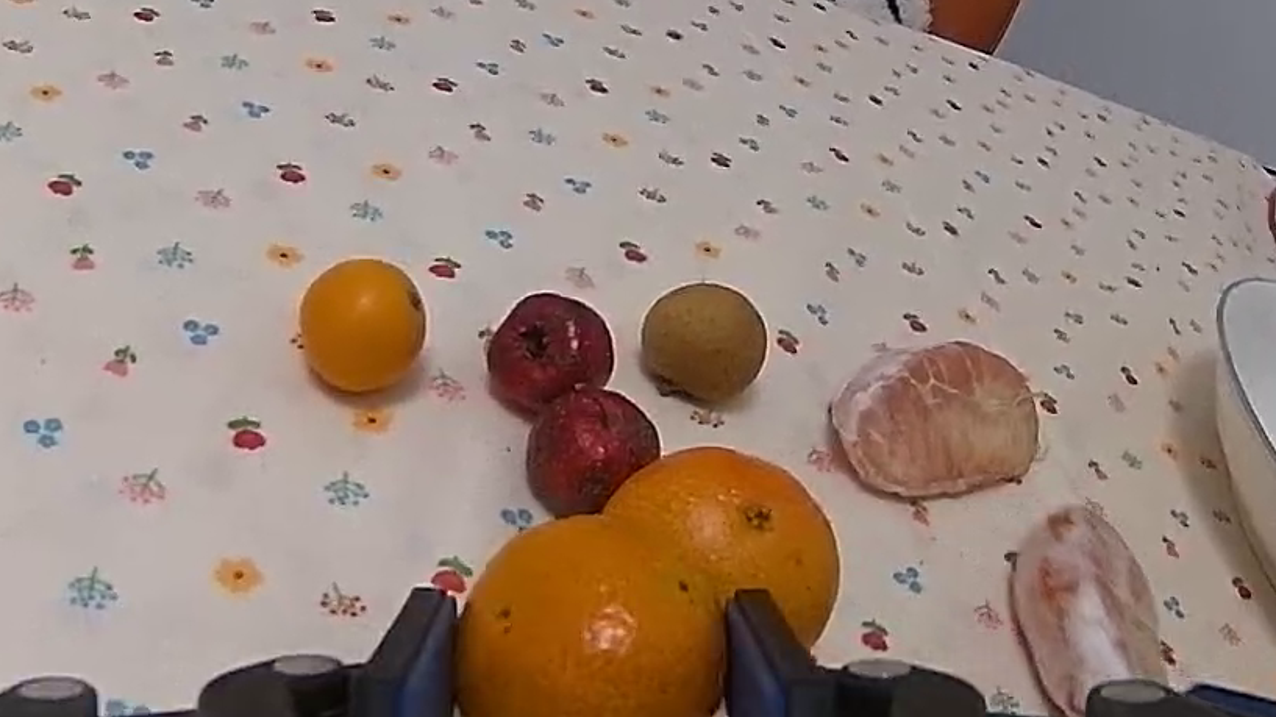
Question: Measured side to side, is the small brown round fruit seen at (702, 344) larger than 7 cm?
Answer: no

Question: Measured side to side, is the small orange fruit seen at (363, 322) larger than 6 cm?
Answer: no

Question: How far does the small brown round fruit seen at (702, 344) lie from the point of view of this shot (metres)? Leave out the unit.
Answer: 0.254

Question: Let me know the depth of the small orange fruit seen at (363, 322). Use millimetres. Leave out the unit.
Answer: 215

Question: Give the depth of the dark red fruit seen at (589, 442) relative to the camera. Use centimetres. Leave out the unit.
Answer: 21.3

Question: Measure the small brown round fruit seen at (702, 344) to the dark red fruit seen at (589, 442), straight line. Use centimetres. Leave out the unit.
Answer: 5.0

